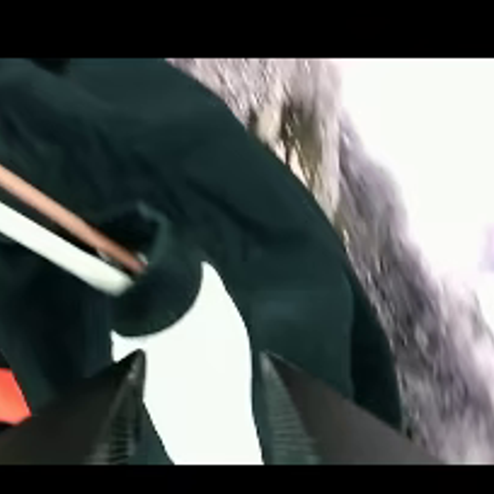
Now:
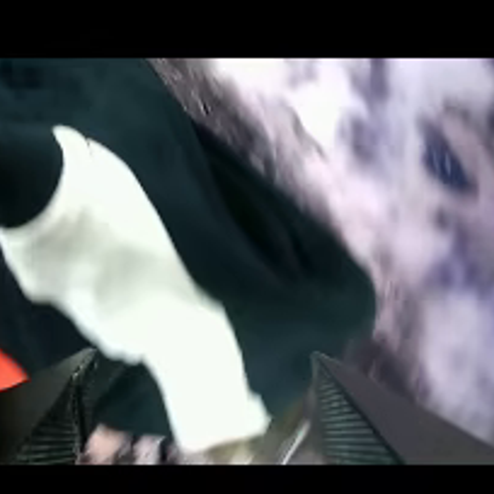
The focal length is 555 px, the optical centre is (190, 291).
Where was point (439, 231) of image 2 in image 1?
out of view
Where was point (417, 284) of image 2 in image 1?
out of view
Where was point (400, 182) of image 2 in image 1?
out of view
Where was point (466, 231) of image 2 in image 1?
out of view
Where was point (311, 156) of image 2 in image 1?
[471, 348]
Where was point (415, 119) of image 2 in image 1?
out of view
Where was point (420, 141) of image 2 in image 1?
out of view
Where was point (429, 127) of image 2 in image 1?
out of view
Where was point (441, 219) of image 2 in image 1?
out of view
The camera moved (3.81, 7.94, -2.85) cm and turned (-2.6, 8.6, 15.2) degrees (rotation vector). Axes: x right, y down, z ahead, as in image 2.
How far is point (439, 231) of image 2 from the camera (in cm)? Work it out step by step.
Match in image 1: out of view, so can't triangulate
Depth by eye ≈ 41.8 cm
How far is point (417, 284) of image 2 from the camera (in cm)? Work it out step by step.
Match in image 1: out of view, so can't triangulate
Depth by eye ≈ 41.8 cm
